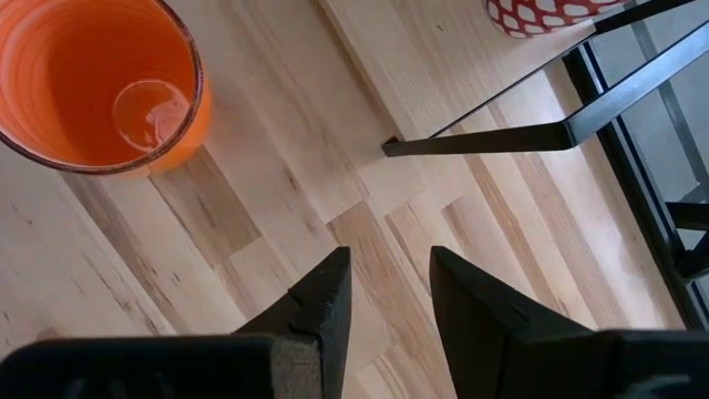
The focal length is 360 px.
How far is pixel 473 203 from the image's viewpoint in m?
0.32

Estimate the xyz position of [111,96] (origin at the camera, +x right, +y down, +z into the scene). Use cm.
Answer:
(-16.5, -6.9, 23.4)

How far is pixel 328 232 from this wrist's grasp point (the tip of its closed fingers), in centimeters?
18.0

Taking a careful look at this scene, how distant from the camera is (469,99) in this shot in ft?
0.87

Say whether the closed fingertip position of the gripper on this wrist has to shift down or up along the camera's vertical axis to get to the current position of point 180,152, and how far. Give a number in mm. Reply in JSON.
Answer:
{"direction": "up", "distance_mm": 44}

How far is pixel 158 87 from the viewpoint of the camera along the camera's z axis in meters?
0.25

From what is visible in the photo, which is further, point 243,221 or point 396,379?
point 396,379

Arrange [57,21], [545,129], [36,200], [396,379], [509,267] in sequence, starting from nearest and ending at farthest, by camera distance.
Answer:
[545,129] < [57,21] < [36,200] < [396,379] < [509,267]

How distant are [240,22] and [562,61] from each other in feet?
0.95

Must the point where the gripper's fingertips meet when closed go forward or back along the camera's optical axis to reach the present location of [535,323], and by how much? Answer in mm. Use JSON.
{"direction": "back", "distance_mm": 46}

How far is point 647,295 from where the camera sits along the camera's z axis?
377mm

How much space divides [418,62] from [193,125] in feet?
0.52

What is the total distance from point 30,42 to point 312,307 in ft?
0.62

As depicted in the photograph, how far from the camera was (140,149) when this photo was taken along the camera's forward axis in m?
0.24

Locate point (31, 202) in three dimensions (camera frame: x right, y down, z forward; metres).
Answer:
(-0.216, 0.000, 0.232)

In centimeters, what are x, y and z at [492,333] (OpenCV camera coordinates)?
(2.4, 2.5, 6.7)

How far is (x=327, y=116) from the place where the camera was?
0.928ft

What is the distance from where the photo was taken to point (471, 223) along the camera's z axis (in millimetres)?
319

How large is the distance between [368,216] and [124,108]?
0.623 feet

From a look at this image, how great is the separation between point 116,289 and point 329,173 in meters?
0.17

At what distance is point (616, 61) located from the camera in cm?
33.5

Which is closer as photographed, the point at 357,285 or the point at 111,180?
the point at 111,180

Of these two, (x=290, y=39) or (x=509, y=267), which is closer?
(x=290, y=39)

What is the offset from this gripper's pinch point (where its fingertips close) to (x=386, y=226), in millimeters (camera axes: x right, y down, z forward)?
(9, 2, 189)

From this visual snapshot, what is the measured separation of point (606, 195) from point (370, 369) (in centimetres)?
28.6

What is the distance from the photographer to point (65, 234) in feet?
0.78

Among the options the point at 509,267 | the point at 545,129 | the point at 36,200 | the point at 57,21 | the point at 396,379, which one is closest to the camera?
the point at 545,129
